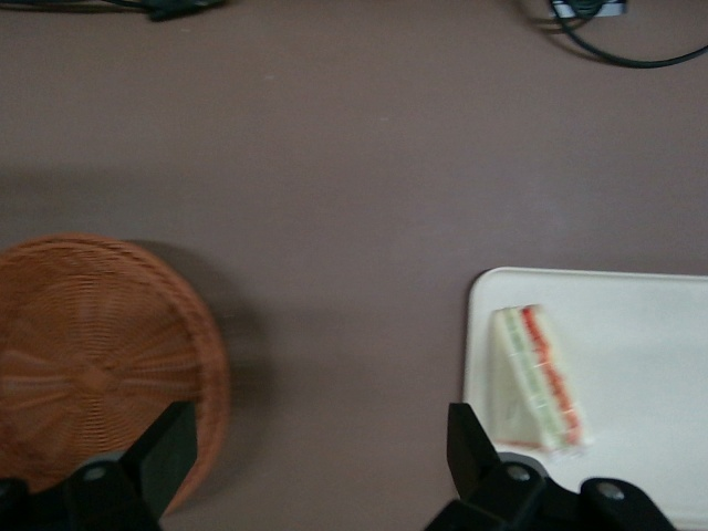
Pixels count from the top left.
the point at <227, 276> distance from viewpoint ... 45.3 centimeters
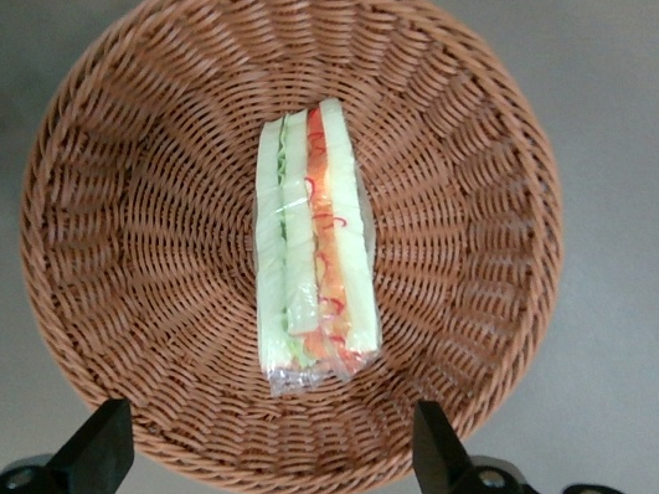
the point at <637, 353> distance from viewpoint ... 32.5 centimeters
